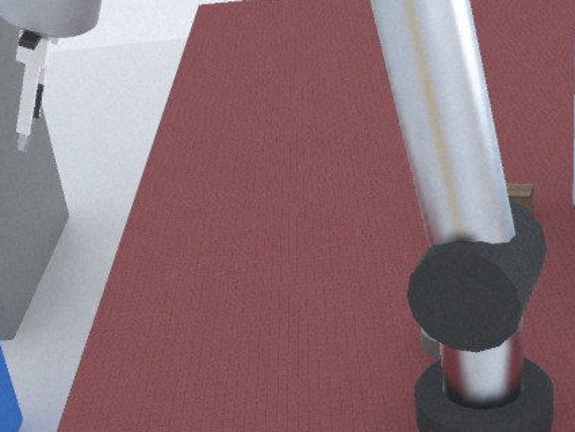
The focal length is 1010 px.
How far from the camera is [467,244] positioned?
699 millimetres

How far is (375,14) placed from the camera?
668 millimetres

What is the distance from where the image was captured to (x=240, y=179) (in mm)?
1311

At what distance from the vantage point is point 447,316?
2.360ft

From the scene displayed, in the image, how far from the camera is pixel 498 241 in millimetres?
706

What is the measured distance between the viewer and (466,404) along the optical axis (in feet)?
2.510
